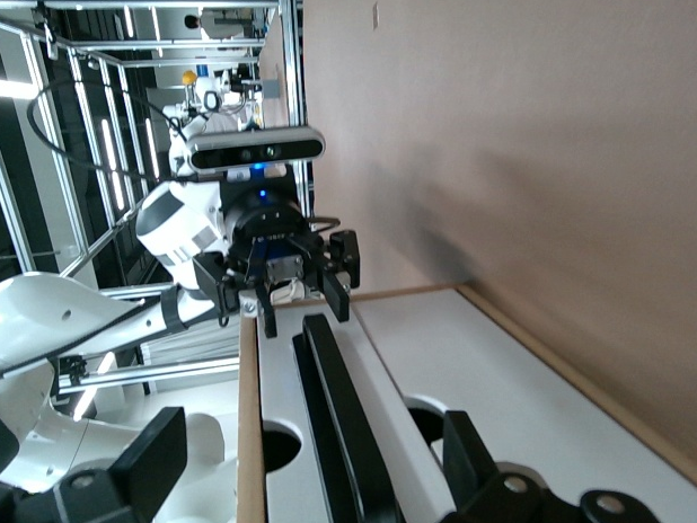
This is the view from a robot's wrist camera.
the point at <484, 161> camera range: 35 centimetres
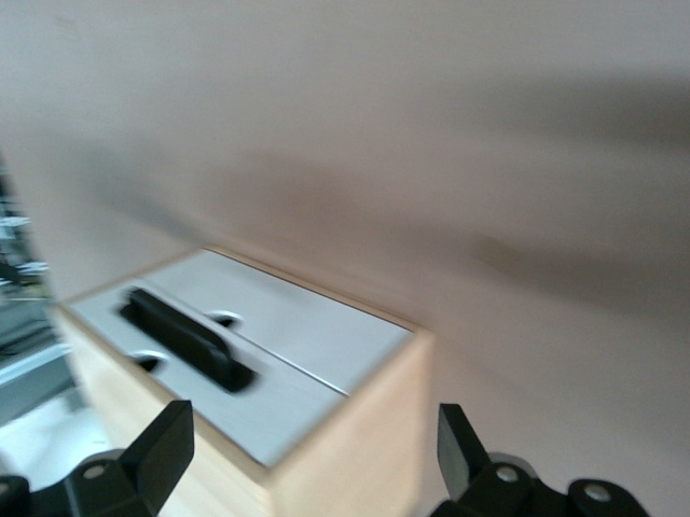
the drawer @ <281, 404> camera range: 31 centimetres
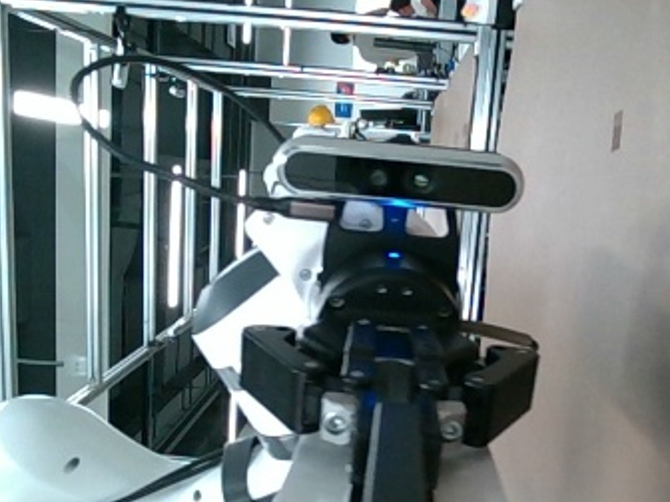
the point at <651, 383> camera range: 46 centimetres
